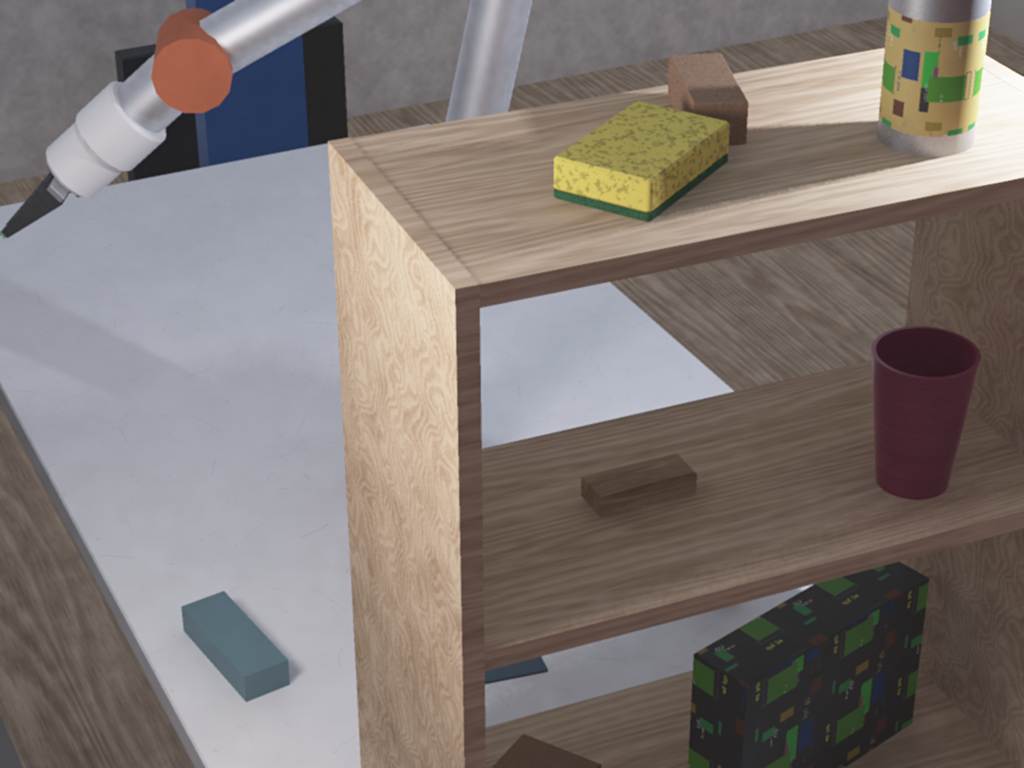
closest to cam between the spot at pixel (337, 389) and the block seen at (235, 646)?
the block seen at (235, 646)
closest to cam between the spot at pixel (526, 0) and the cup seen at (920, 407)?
the cup seen at (920, 407)
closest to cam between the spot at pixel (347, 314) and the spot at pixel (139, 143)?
the spot at pixel (347, 314)
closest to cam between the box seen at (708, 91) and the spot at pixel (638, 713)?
the box seen at (708, 91)
